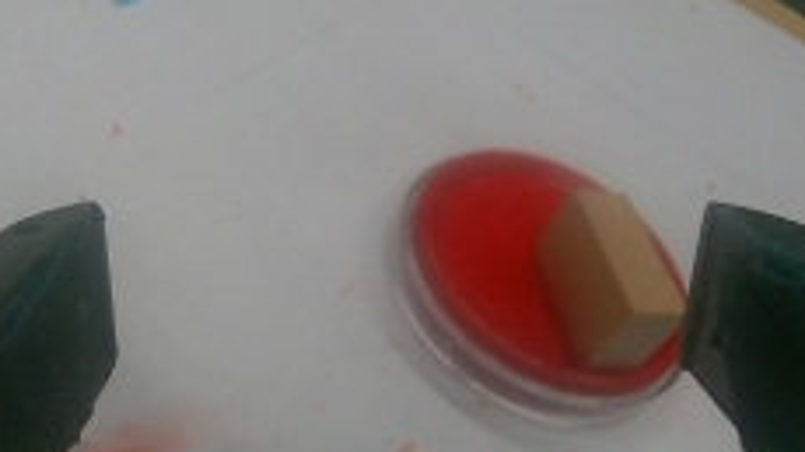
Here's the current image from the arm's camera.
- Let me know the length of the little wooden block.
- 4 centimetres
- Across, is the little wooden block bigger than 4 centimetres? Reply YES or NO.
- NO
